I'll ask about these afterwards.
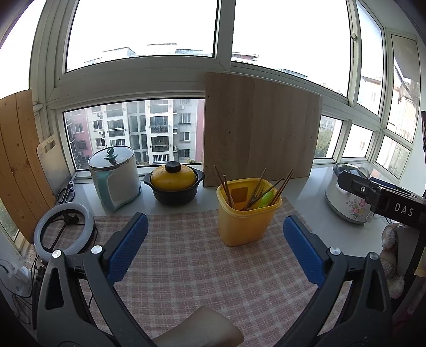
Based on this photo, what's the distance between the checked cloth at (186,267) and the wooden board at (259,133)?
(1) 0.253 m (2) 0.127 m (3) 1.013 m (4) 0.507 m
4
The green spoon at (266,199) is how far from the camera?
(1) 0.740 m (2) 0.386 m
2
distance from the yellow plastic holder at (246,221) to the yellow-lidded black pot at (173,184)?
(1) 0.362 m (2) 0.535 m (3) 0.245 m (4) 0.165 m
3
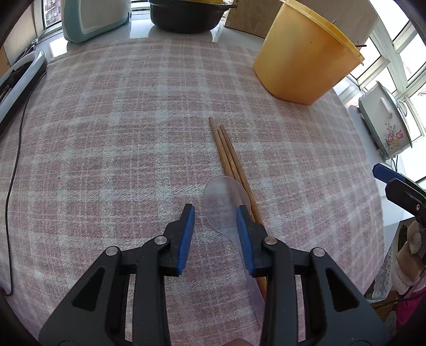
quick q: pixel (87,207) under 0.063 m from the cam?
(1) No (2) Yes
1
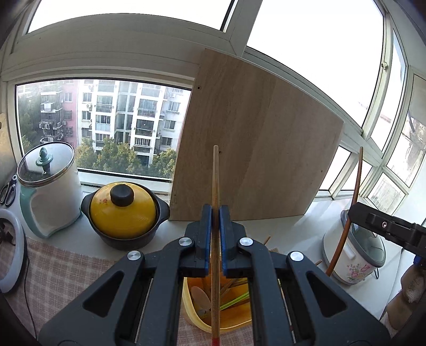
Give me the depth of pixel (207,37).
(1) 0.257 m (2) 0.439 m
1
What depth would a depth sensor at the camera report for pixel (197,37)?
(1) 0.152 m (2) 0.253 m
2
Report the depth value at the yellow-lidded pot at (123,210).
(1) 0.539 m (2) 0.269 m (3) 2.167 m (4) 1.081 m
2
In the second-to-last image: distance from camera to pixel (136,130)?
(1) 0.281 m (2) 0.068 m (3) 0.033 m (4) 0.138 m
4
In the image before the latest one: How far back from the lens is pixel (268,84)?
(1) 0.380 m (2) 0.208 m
2
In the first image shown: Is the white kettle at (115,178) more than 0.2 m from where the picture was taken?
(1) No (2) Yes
2
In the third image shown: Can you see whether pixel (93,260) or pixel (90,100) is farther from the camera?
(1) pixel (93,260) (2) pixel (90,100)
2
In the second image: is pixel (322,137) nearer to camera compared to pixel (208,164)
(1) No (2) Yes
1
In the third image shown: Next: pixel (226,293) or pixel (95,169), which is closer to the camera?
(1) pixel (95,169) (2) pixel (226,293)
2
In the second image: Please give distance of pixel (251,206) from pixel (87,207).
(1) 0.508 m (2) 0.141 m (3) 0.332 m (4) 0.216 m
2
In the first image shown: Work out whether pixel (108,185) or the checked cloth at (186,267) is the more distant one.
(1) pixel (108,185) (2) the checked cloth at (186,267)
1
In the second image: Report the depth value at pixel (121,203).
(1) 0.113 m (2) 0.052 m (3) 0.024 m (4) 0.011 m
1
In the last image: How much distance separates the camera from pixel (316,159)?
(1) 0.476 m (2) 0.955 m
1
